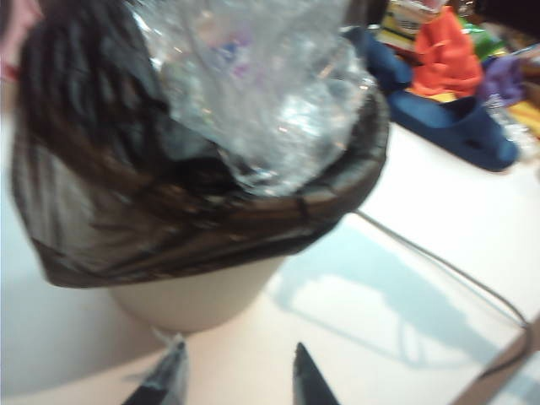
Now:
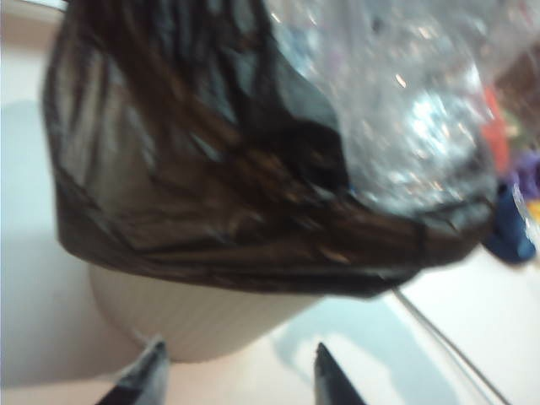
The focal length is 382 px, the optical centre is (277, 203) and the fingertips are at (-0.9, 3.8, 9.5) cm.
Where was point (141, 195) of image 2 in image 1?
[91, 237]
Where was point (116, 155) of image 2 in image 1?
[66, 216]
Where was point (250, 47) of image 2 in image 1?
[138, 118]
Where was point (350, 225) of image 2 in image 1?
[242, 215]
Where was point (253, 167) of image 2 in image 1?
[161, 197]
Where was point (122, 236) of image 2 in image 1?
[83, 268]
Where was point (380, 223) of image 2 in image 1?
[264, 207]
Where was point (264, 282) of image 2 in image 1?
[197, 267]
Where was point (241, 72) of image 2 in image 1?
[134, 138]
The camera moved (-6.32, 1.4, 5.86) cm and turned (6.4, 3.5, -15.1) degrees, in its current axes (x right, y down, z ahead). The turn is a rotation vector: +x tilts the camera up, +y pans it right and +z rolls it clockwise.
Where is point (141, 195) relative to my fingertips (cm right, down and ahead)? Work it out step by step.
In image 1: (91, 237)
Lens distortion: small
Corrected for the turn = (91, 237) rotated by (-6.4, -3.5, 15.1) degrees = (51, 227)
Shift in x = 51 - 141 = -90 px
Pixels from centre = 51 - 277 = -226 px
Depth = (focal length * move right - pixels from centre * move ahead) / shift = (382 * (-6.32) - (-226) * 5.86) / (-90) = (-2414.24 - (-1324.36)) / (-90) = -1089.88 / (-90) = 12.1 cm
Right of the camera = (x - centre x) * depth / focal length = (141 - 277) * 12.1 / 382 = -4.3 cm
Down from the camera = (y - centre y) * depth / focal length = (195 - 203) * 12.1 / 382 = -0.3 cm
Offset = (right, down, depth) - fingertips = (-4.3, -0.3, 12.1) - (-0.9, 3.8, 9.5) = (-3.4, -4.1, 2.6) cm
Between the fingers? no
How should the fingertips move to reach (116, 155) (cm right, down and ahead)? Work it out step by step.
In image 1: (66, 216)
Lens distortion: small
Corrected for the turn = (66, 216) rotated by (-6.4, -3.5, 15.1) degrees = (33, 199)
Shift in x = 33 - 116 = -83 px
Pixels from centre = 33 - 277 = -244 px
Depth = (focal length * move right - pixels from centre * move ahead) / shift = (382 * (-6.32) - (-244) * 5.86) / (-83) = (-2414.24 - (-1429.84)) / (-83) = -984.4 / (-83) = 11.9 cm
Right of the camera = (x - centre x) * depth / focal length = (116 - 277) * 11.9 / 382 = -5.0 cm
Down from the camera = (y - centre y) * depth / focal length = (155 - 203) * 11.9 / 382 = -1.5 cm
Offset = (right, down, depth) - fingertips = (-5.0, -1.5, 11.9) - (-0.9, 3.8, 9.5) = (-4.1, -5.3, 2.4) cm
Between the fingers? no
